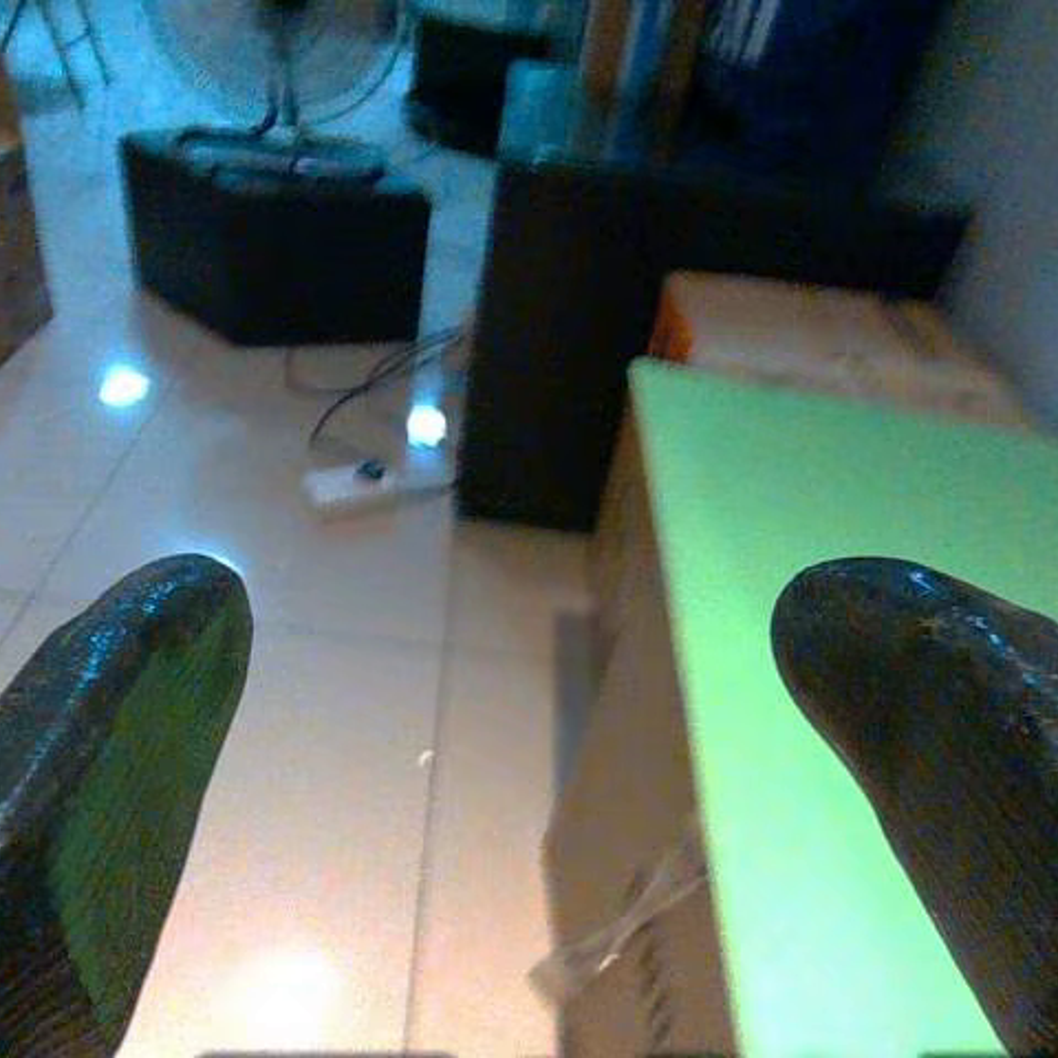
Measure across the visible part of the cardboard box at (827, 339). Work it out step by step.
Physical span ≈ 33.1 cm
Endpoints: (659, 310), (991, 368)
Span in pixels = √((991 − 659)² + (368 − 310)²) = 337 px
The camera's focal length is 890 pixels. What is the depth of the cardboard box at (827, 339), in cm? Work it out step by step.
Depth = focal length × physical span ÷ span in pixels = 890 × 33.1 ÷ 337 = 87.4 cm
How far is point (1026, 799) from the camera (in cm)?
6.6
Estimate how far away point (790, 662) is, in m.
0.10
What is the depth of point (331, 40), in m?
1.40
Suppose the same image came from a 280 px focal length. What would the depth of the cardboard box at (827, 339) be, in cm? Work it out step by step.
Depth = focal length × physical span ÷ span in pixels = 280 × 33.1 ÷ 337 = 27.5 cm
